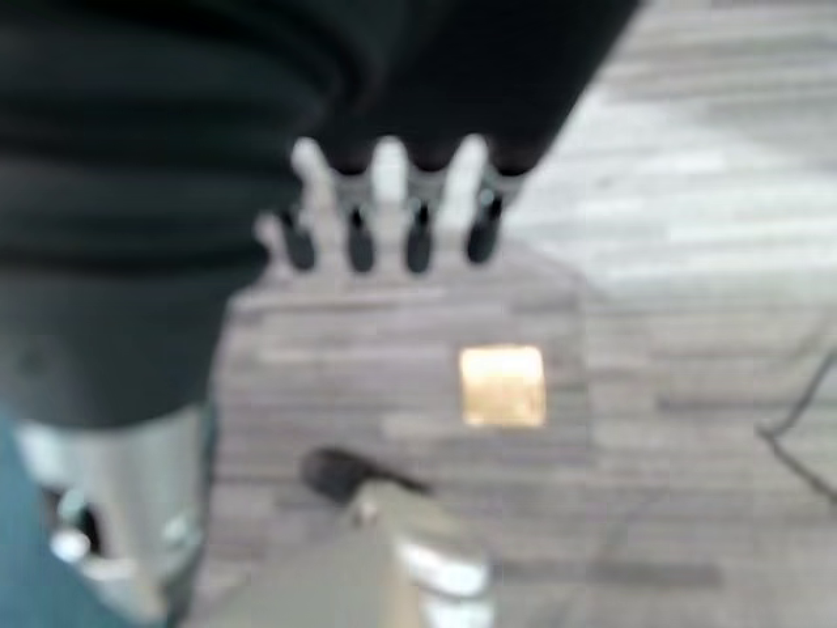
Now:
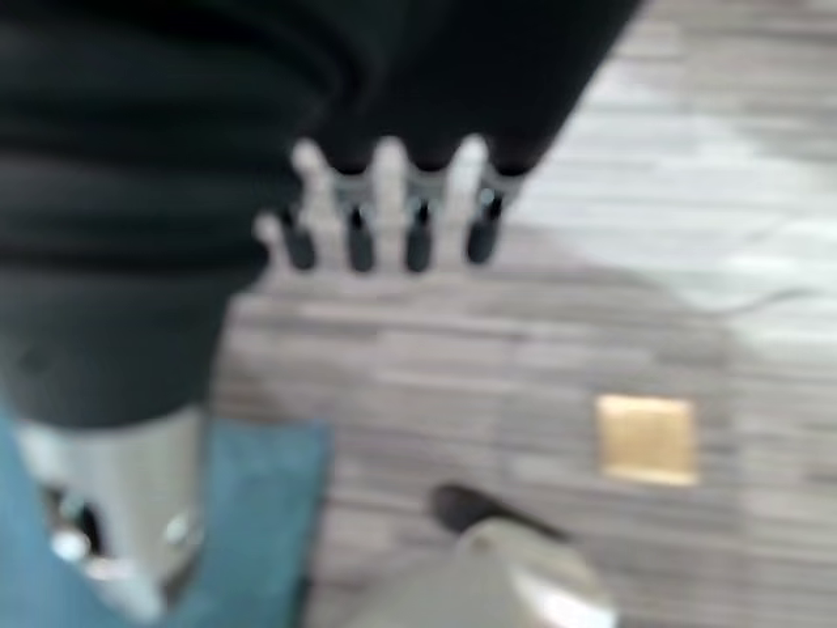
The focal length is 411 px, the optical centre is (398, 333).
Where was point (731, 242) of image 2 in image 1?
[579, 191]
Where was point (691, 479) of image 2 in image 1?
[545, 419]
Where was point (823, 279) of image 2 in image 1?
[669, 215]
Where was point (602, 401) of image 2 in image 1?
[463, 355]
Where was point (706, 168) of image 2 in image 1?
hidden
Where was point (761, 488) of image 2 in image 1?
[612, 422]
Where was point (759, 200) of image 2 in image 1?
[606, 147]
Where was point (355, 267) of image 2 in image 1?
on the gripper
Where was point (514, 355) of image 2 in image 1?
[381, 321]
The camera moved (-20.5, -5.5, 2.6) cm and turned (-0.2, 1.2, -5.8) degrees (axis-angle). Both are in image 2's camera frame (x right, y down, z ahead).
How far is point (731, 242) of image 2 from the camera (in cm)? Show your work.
In image 1: (579, 191)
Lens distortion: small
With the camera's turn undone = (579, 191) rotated by (0.2, -1.2, 5.8) degrees = (582, 209)
Shift in x = 582 - 731 = -149 px
Pixels from centre = 582 - 398 = 184 px
Depth = (focal length · move right - pixels from centre · move ahead) / shift = (411 · (-20.5) - 184 · 2.6) / (-149) = (-8425.5 - 478.4) / (-149) = -8903.9 / (-149) = 59.8 cm
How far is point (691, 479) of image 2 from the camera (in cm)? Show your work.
In image 1: (545, 419)
Lens distortion: small
With the camera's turn undone = (545, 419) rotated by (0.2, -1.2, 5.8) degrees = (526, 431)
Shift in x = 526 - 691 = -165 px
Pixels from centre = 526 - 398 = 128 px
Depth = (focal length · move right - pixels from centre · move ahead) / shift = (411 · (-20.5) - 128 · 2.6) / (-165) = (-8425.5 - 332.8) / (-165) = -8758.3 / (-165) = 53.1 cm
